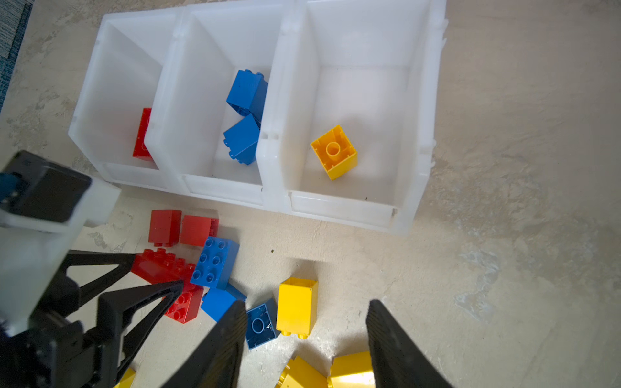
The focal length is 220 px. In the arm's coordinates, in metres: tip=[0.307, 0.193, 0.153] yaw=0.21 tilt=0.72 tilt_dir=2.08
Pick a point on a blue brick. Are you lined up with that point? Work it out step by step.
Blue brick: pixel (218, 299)
Spot straight below the gripper: (339, 272)
Gap right in the image ≈ -0.130 m
Gap up in the image ≈ -0.029 m
Image right, in the arm's axes = (cos(yaw), sin(yaw)) = (cos(0.21), sin(0.21)) = (0.978, 0.208)
Image up, in the arm's axes = (-sin(yaw), cos(yaw)) = (-0.208, 0.978)
Move = gap right · image right + gap up · image up = -0.130 · (0.978, 0.208) + (-0.029) · (-0.208, 0.978) = (-0.121, -0.055) m
New position = tip + move = (0.307, 0.193) + (-0.121, -0.055) = (0.186, 0.138) m
Length of the move = √((-0.121)² + (-0.055)²) = 0.133 m
Lined up (within 0.02 m)? 0.133 ≥ 0.02, so no
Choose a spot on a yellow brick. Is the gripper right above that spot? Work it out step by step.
Yellow brick: pixel (302, 372)
Spot straight below the gripper: (339, 272)
Gap right in the image ≈ -0.036 m
Gap up in the image ≈ -0.084 m
Image right, in the arm's axes = (cos(yaw), sin(yaw)) = (cos(0.21), sin(0.21)) = (0.978, 0.208)
Image up, in the arm's axes = (-sin(yaw), cos(yaw)) = (-0.208, 0.978)
Move = gap right · image right + gap up · image up = -0.036 · (0.978, 0.208) + (-0.084) · (-0.208, 0.978) = (-0.018, -0.090) m
New position = tip + move = (0.307, 0.193) + (-0.018, -0.090) = (0.289, 0.103) m
Length of the move = √((-0.018)² + (-0.090)²) = 0.092 m
Lined up (within 0.02 m)? 0.092 ≥ 0.02, so no
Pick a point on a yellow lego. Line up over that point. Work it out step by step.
Yellow lego: pixel (335, 151)
Spot straight below the gripper: (339, 272)
Gap right in the image ≈ 0.005 m
Gap up in the image ≈ 0.107 m
Image right, in the arm's axes = (cos(yaw), sin(yaw)) = (cos(0.21), sin(0.21)) = (0.978, 0.208)
Image up, in the arm's axes = (-sin(yaw), cos(yaw)) = (-0.208, 0.978)
Move = gap right · image right + gap up · image up = 0.005 · (0.978, 0.208) + 0.107 · (-0.208, 0.978) = (-0.017, 0.106) m
New position = tip + move = (0.307, 0.193) + (-0.017, 0.106) = (0.290, 0.299) m
Length of the move = √((-0.017)² + 0.106²) = 0.107 m
Lined up to begin with (within 0.02 m)? 0.107 ≥ 0.02, so no
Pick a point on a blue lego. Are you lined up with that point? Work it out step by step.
Blue lego: pixel (262, 332)
Spot straight below the gripper: (339, 272)
Gap right in the image ≈ -0.077 m
Gap up in the image ≈ -0.053 m
Image right, in the arm's axes = (cos(yaw), sin(yaw)) = (cos(0.21), sin(0.21)) = (0.978, 0.208)
Image up, in the arm's axes = (-sin(yaw), cos(yaw)) = (-0.208, 0.978)
Move = gap right · image right + gap up · image up = -0.077 · (0.978, 0.208) + (-0.053) · (-0.208, 0.978) = (-0.064, -0.068) m
New position = tip + move = (0.307, 0.193) + (-0.064, -0.068) = (0.243, 0.125) m
Length of the move = √((-0.064)² + (-0.068)²) = 0.093 m
Lined up (within 0.02 m)? 0.093 ≥ 0.02, so no
